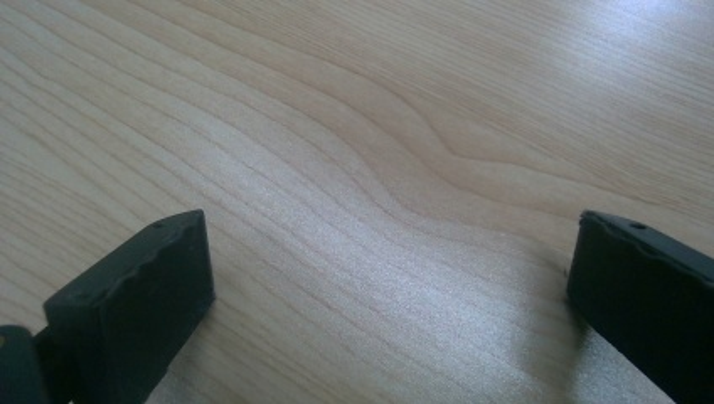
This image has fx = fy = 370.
**Question:** How far does the camera sit from point (170, 47)?
[A] 14 cm
[B] 8 cm
**Answer:** A

**Question:** Work out how far point (450, 58) is from the camera's viewpoint.
[A] 22 cm
[B] 13 cm
[C] 36 cm
[D] 8 cm
**Answer:** B

**Question:** How far does the camera sit from point (187, 78)?
[A] 8 cm
[B] 13 cm
**Answer:** B

**Question:** Point (34, 138) — depth?
[A] 23 cm
[B] 12 cm
**Answer:** B

**Question:** Now find how far point (34, 138) is from point (357, 199).
[A] 1 cm
[B] 5 cm
[C] 11 cm
[D] 2 cm
**Answer:** C

